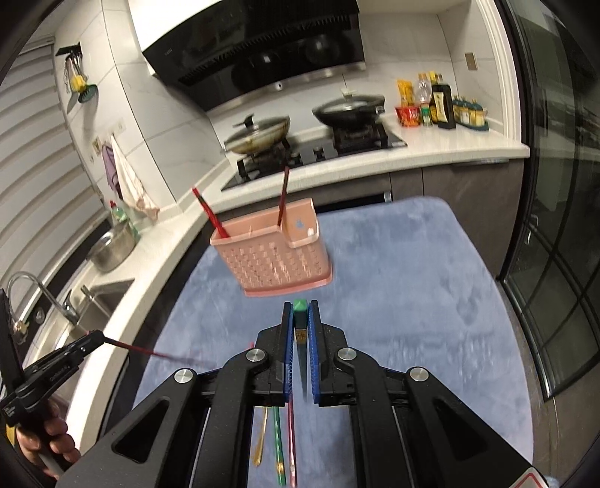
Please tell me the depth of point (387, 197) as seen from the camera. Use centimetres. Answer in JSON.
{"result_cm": 76.1}
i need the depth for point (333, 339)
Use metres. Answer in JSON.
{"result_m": 0.087}
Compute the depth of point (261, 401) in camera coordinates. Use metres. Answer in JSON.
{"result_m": 0.063}
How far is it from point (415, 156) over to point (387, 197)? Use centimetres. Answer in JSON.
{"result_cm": 18.0}
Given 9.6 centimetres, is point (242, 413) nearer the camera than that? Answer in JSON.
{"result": true}
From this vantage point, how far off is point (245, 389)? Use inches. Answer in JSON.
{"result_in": 2.3}
